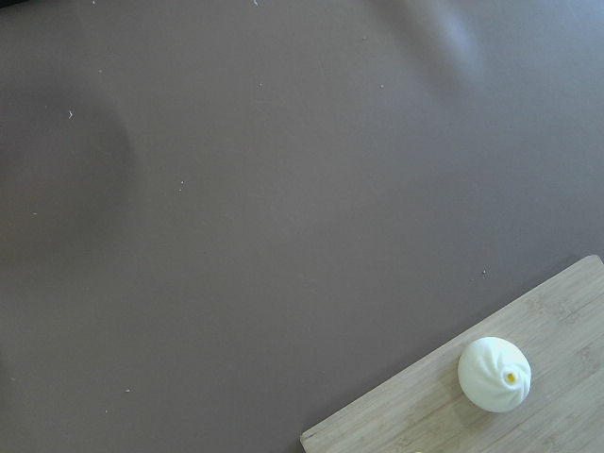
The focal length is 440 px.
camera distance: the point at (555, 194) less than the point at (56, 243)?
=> no
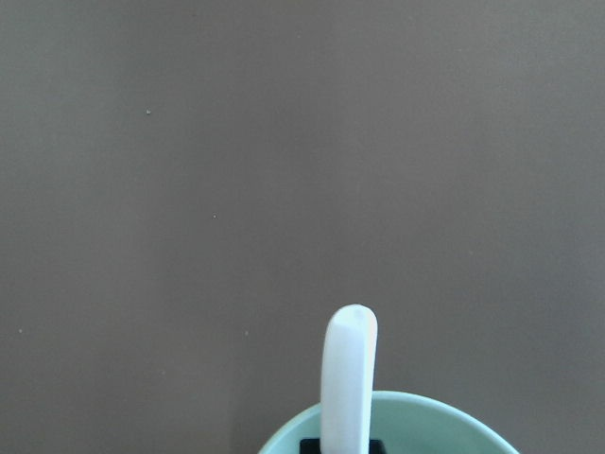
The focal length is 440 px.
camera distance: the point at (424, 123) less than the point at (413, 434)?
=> no
